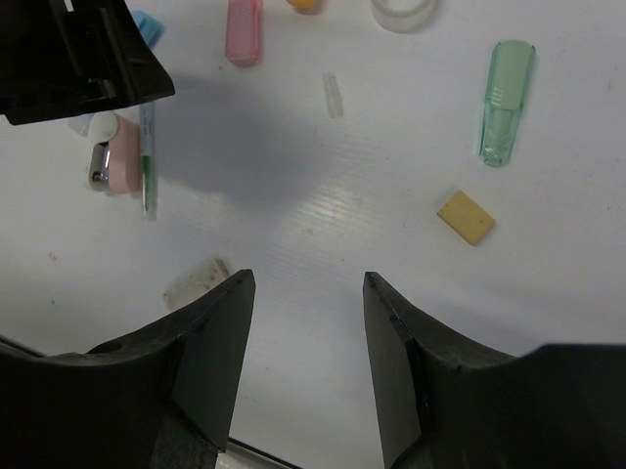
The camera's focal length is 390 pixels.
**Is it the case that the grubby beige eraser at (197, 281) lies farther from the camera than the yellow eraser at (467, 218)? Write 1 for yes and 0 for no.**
1

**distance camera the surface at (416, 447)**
7.2 cm

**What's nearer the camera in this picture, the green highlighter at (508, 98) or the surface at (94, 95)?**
the surface at (94, 95)

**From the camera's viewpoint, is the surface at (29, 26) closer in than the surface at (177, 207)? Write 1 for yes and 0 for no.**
1

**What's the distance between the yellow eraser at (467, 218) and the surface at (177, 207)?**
22.4 cm

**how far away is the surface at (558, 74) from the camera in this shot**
26.3 cm

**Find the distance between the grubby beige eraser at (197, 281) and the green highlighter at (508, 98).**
26.3 cm

